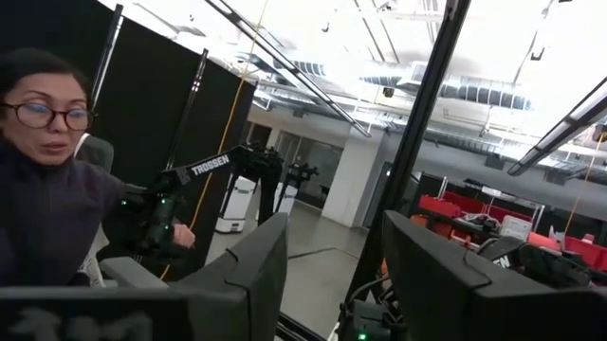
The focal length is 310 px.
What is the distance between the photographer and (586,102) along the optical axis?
2318 mm

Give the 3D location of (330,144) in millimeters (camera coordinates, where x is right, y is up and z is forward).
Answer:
(472, 509, 5632)

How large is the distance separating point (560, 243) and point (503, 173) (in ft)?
9.460

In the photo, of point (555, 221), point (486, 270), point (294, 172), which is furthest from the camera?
point (294, 172)

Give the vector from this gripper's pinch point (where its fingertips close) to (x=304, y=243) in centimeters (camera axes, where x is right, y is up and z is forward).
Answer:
(-0.9, -104.9, 443.5)

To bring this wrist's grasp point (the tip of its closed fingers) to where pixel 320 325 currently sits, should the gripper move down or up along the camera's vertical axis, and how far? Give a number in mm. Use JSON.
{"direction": "down", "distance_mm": 1324}

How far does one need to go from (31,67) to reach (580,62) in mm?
3869

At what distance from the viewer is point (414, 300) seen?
80mm

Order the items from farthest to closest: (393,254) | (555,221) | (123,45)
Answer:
(555,221)
(123,45)
(393,254)

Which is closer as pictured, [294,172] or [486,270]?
[486,270]

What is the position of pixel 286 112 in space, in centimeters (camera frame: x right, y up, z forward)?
(-33.2, 111.1, 567.6)

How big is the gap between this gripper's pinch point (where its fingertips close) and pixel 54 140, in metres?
0.688

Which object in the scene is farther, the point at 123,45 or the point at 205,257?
the point at 205,257

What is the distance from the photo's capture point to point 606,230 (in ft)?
11.912

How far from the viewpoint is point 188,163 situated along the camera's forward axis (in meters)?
2.127

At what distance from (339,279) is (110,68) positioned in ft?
10.617

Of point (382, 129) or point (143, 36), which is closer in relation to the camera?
point (143, 36)

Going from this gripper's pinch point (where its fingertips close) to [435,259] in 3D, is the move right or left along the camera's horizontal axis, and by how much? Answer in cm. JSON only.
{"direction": "right", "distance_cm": 1.9}

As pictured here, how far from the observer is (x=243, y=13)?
11.593 ft

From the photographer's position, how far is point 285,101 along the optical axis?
5.662m

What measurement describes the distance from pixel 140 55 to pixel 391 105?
3.804 m

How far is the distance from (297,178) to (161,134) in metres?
3.333

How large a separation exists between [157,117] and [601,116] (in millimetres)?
3278

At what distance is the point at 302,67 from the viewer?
468.6cm

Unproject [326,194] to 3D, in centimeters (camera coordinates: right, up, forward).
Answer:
(40.7, -42.0, 569.5)

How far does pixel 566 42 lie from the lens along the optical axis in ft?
8.708

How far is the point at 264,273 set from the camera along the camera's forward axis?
6.9 cm
